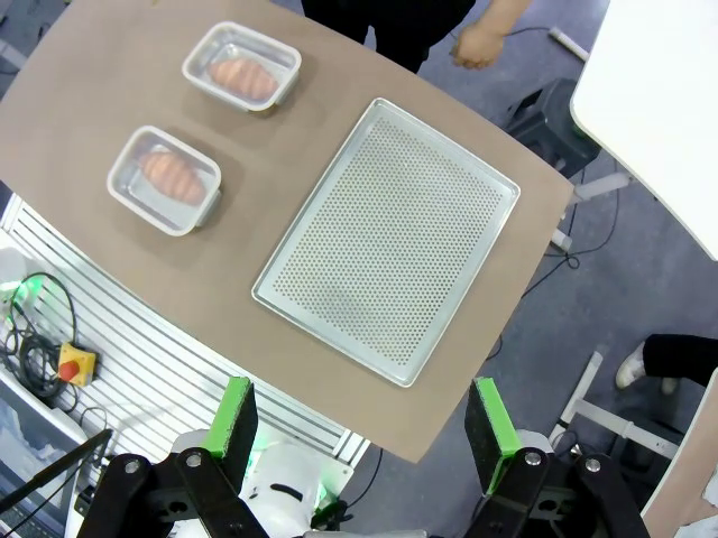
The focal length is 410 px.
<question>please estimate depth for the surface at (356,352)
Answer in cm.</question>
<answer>From where the picture was taken, the surface at (356,352) is about 65.8 cm away.</answer>
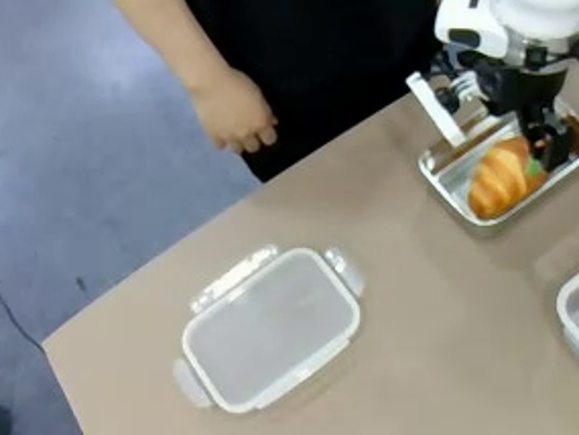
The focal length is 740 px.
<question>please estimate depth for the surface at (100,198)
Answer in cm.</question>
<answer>From where the picture was taken, the surface at (100,198) is about 210.3 cm away.</answer>
